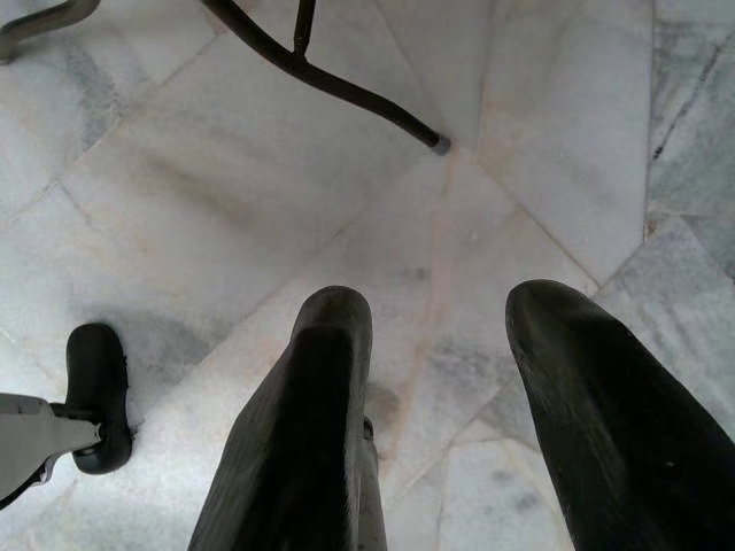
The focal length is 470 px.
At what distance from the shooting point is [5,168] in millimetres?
628

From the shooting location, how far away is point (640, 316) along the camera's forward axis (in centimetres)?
66.8

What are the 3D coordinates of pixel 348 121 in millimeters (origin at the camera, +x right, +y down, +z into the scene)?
(-27, -206, 643)

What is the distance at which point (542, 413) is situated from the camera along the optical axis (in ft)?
0.274

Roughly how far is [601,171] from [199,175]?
0.571 meters

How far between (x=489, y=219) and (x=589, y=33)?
30.8 cm

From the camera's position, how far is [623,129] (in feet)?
2.220

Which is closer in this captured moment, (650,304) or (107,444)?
(107,444)

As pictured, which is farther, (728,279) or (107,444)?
(728,279)

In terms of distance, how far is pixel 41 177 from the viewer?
628mm

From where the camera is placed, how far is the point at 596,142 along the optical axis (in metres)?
0.674

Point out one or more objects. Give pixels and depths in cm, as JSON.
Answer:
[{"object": "pale marble floor", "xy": [229, 172], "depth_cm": 63.5}]

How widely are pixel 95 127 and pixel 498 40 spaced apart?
22.55 inches

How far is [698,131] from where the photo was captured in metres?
0.685

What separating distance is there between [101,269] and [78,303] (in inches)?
2.16

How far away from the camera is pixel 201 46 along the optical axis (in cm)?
63.8

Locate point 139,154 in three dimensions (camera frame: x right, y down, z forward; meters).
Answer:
(-0.312, -0.158, 0.633)
